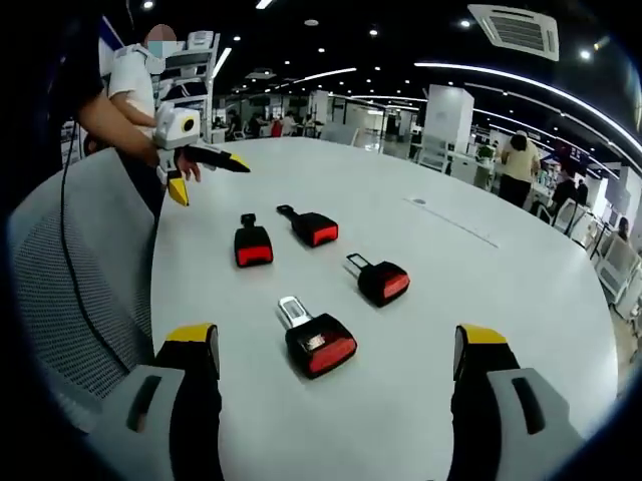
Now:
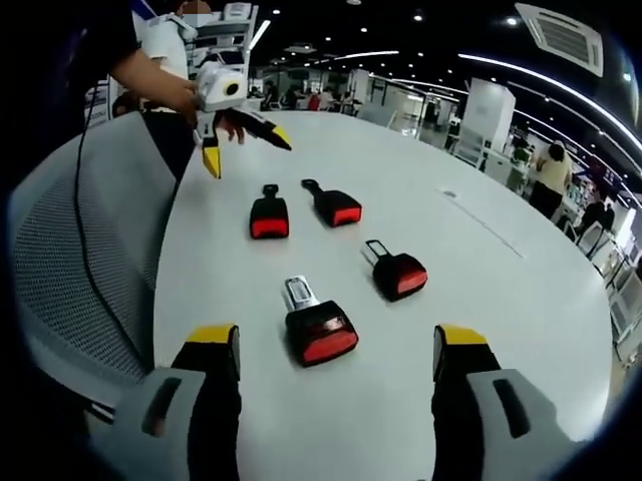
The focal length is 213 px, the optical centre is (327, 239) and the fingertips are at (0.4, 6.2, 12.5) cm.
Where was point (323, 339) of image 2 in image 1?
[324, 349]
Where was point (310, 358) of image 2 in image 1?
[315, 369]
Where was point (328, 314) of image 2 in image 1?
[325, 325]
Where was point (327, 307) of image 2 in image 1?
[323, 319]
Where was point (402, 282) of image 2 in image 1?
[387, 287]
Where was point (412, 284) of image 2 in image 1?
[396, 288]
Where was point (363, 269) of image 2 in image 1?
[348, 281]
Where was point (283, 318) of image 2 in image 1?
[282, 336]
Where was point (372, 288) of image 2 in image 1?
[360, 297]
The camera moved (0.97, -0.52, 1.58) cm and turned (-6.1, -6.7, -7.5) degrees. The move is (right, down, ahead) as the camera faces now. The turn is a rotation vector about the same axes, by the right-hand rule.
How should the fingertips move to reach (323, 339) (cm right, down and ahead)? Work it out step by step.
Match in image 1: (324, 349)
Lens distortion: too large to triangulate
Depth ≈ 15.6 cm
Right of the camera ≈ -0.3 cm
Down from the camera ≈ 7.9 cm
From the fingertips = (right, down, depth) − fingertips = (-0.3, 7.9, 15.6) − (0.4, 6.2, 12.5) = (-0.7, 1.7, 3.1) cm
Between the fingers? no
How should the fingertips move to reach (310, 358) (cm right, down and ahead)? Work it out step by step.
Match in image 1: (315, 369)
Lens distortion: too large to triangulate
Depth ≈ 15.1 cm
Right of the camera ≈ -1.4 cm
Down from the camera ≈ 9.4 cm
From the fingertips = (right, down, depth) − fingertips = (-1.4, 9.4, 15.1) − (0.4, 6.2, 12.5) = (-1.8, 3.2, 2.6) cm
Between the fingers? no
